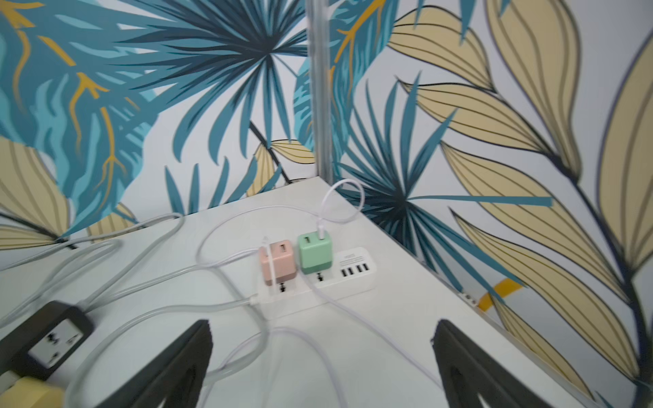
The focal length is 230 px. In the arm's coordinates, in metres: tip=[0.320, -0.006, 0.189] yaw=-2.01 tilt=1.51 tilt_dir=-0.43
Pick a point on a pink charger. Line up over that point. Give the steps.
Pink charger: pixel (280, 248)
Where the gripper would land: below the picture
Gap right in the picture ≈ -0.058 m
Gap up in the picture ≈ 0.155 m
Picture right, in the arm's axes = (cos(yaw), sin(yaw)) = (cos(-2.01), sin(-2.01)) = (-0.425, -0.905)
Picture up, in the arm's axes = (-sin(yaw), cos(yaw)) = (0.905, -0.425)
Move = gap right × picture right + gap up × picture up = -0.058 × (-0.425, -0.905) + 0.155 × (0.905, -0.425) = (0.165, -0.013) m
New position = tip + move = (0.320, -0.006) + (0.165, -0.013) = (0.485, -0.019) m
Length of the move = √(0.165² + (-0.013)²) = 0.166 m
Lined up before moving (within 0.02 m)? 0.166 ≥ 0.02, so no
